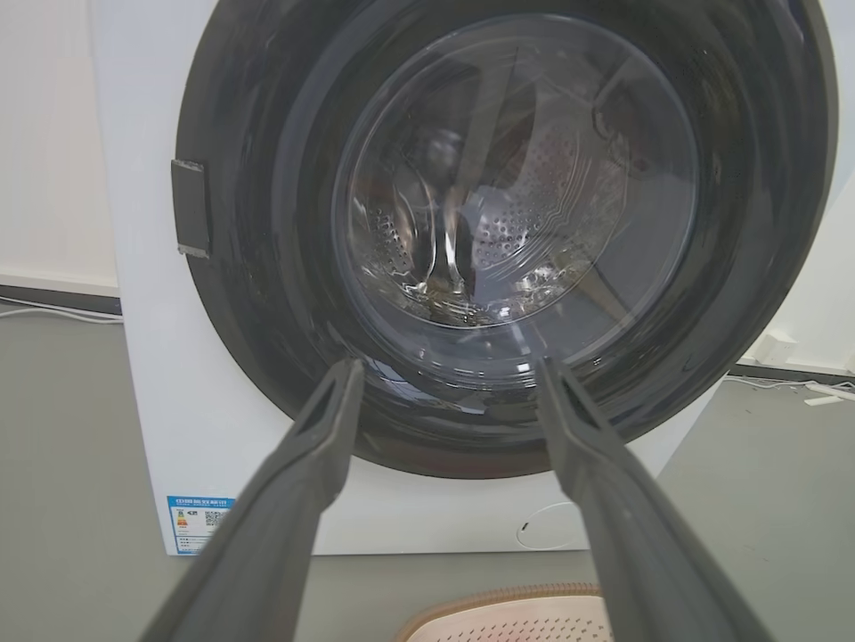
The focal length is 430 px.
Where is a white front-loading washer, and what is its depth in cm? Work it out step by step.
Position in the image: (445, 190)
Edge pixels: (118, 277), (794, 277)
Apparent size = 794 − 118 = 676 px
Actual size ≈ 54.0 cm
Distance = focal length × actual size ÷ apparent size = 430 × 54.0 ÷ 676 = 34.3 cm
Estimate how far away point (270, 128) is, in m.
0.265
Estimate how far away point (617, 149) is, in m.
0.344
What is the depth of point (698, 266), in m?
0.375
